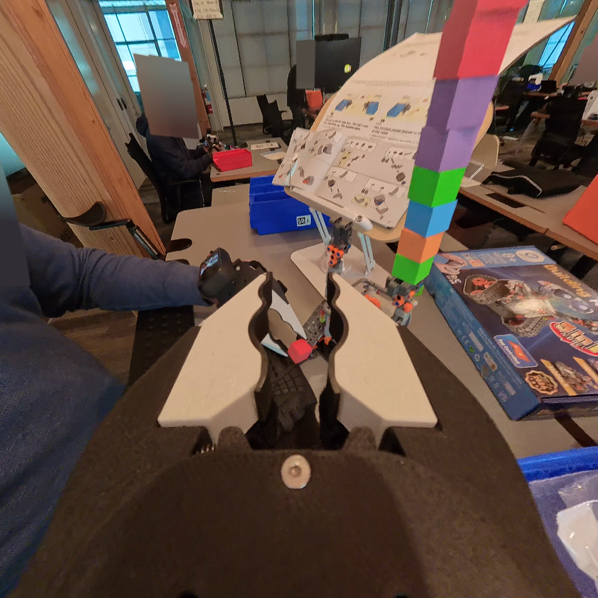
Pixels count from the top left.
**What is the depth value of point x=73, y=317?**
It's about 208.6 cm away.

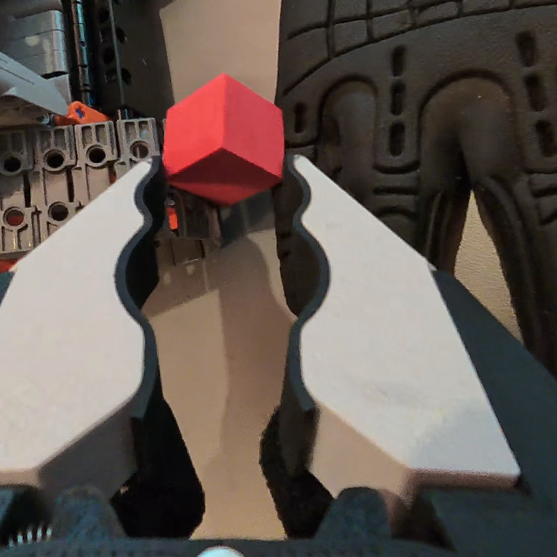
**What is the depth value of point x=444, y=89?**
It's about 13.4 cm away.

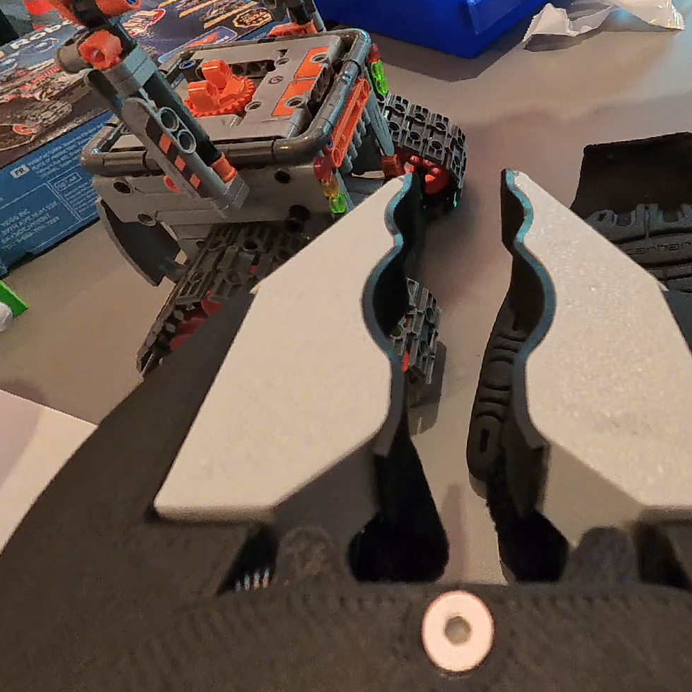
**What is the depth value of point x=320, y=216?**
It's about 22.1 cm away.

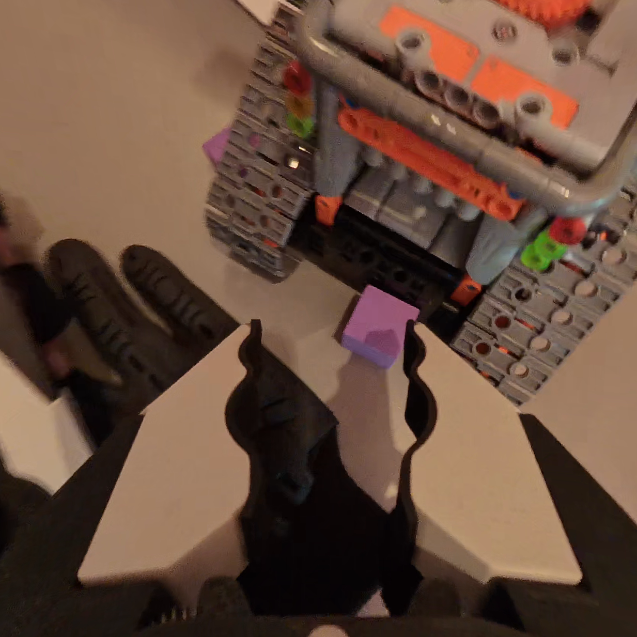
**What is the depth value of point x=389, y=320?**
It's about 17.9 cm away.

